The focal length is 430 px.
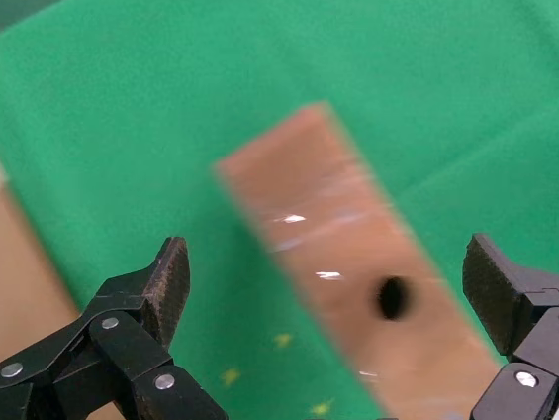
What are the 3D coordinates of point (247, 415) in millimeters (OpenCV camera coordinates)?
(-31, 200, 413)

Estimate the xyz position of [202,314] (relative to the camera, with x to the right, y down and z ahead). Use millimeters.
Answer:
(-73, 100, 411)

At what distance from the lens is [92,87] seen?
15.94 inches

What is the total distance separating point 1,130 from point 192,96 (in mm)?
173

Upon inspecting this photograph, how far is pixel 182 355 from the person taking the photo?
1.343 feet

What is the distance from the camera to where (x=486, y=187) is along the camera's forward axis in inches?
16.81

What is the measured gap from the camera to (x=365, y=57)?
16.56 inches

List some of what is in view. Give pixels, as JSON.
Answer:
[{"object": "cardboard box", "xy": [341, 280]}]

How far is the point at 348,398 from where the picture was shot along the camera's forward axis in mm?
419

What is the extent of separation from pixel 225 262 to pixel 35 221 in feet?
0.578

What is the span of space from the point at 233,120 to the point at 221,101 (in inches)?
0.83

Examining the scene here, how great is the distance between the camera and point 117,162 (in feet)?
1.333

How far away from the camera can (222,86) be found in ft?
1.353

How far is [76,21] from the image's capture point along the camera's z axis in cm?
40.4

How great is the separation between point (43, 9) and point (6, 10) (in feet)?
0.102
